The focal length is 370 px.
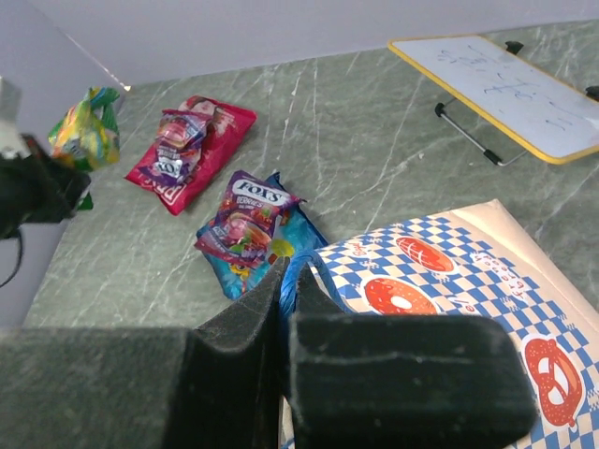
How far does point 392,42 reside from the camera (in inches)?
20.68

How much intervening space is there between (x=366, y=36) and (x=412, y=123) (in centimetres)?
21.9

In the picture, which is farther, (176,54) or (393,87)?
(176,54)

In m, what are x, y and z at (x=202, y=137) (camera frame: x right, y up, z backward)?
(-0.201, 0.162, -0.711)

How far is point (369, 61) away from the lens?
2.344ft

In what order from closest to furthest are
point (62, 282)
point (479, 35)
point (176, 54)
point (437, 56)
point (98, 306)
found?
point (437, 56) → point (479, 35) → point (98, 306) → point (62, 282) → point (176, 54)

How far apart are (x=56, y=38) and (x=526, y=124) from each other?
0.968 metres

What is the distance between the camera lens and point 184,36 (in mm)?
793

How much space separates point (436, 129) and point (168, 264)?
1.727 ft

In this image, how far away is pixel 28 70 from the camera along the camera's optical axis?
77.4 centimetres

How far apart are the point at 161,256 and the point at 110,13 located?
1.746 feet

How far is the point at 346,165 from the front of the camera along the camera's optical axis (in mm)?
633

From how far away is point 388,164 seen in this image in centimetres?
60.6

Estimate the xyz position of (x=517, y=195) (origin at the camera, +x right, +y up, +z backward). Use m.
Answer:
(0.297, 0.036, -0.514)

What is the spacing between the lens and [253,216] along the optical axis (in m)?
0.544

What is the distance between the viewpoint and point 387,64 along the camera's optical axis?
2.283 feet

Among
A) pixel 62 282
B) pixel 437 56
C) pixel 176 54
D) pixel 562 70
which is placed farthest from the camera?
pixel 176 54

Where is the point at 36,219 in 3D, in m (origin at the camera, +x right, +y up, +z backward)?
(-0.298, 0.003, -0.400)

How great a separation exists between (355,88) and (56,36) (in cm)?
69.5

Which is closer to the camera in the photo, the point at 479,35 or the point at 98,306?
the point at 479,35

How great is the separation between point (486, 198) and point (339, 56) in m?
0.423

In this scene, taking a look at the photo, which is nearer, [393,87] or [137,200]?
[393,87]

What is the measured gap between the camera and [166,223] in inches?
28.45
